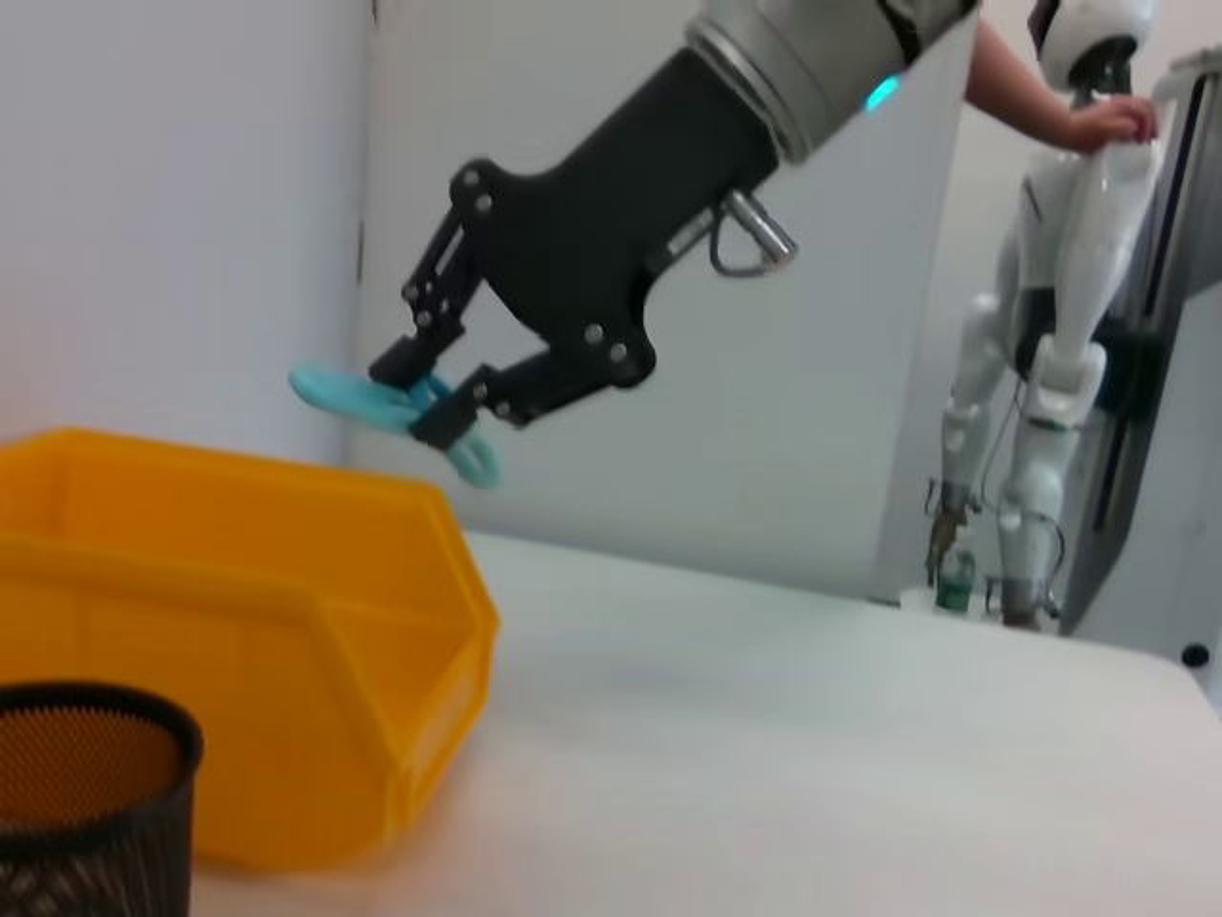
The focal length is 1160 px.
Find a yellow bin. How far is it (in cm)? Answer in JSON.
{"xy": [308, 606], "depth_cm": 39.1}
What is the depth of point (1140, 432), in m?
1.860
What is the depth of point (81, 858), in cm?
28.1
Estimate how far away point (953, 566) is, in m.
2.175
